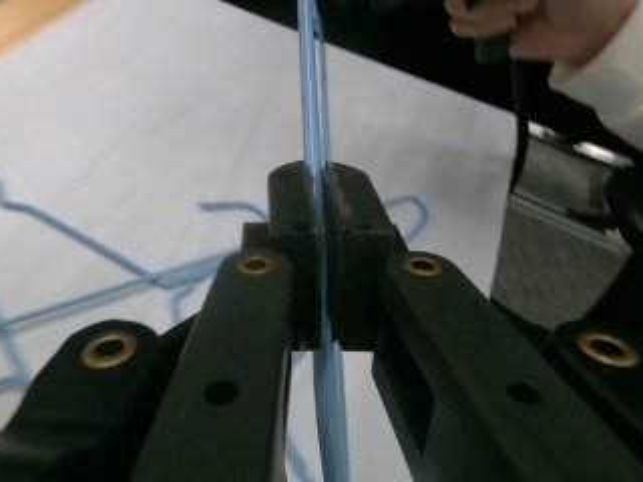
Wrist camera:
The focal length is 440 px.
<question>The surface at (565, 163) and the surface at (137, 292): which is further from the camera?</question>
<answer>the surface at (565, 163)</answer>
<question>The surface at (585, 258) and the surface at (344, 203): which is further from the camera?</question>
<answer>the surface at (585, 258)</answer>
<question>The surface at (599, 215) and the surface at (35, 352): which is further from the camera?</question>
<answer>the surface at (599, 215)</answer>
